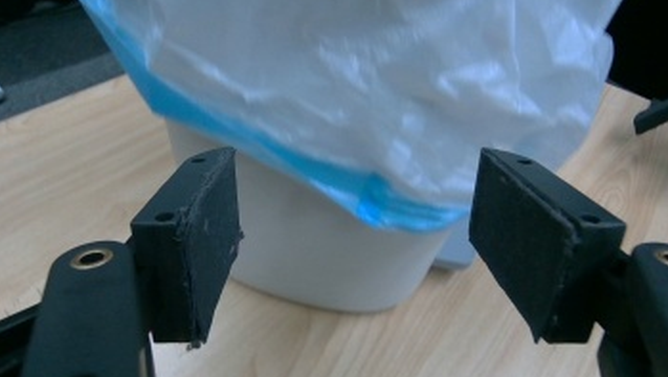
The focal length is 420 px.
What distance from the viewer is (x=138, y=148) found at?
0.383 m

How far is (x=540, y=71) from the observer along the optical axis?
0.135 m

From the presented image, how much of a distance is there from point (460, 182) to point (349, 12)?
0.077m

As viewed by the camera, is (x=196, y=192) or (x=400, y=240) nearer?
(x=196, y=192)

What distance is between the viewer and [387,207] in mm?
170

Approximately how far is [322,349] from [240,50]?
0.202m

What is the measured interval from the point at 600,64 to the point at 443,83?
0.186 ft

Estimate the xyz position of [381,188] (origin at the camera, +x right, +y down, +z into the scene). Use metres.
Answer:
(0.019, 0.000, 0.167)

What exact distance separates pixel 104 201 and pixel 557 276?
34.7 centimetres

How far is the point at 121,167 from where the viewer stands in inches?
14.35

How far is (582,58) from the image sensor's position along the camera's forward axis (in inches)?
5.35

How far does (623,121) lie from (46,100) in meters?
1.675

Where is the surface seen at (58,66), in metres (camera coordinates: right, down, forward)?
(-1.077, -0.478, 1.595)

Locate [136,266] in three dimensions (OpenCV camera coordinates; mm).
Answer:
(-35, 14, 73)

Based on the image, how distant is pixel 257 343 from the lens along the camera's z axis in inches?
10.61

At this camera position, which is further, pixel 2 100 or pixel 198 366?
pixel 2 100

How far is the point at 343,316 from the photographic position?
289mm

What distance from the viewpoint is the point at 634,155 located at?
0.459 metres

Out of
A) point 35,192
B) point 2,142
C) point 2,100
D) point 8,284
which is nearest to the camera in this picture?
point 8,284

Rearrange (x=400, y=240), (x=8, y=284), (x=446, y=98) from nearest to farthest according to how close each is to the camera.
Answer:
(x=446, y=98) → (x=400, y=240) → (x=8, y=284)

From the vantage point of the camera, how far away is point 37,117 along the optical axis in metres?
0.399

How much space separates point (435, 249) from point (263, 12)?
17.8 centimetres

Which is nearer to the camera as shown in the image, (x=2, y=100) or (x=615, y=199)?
(x=615, y=199)
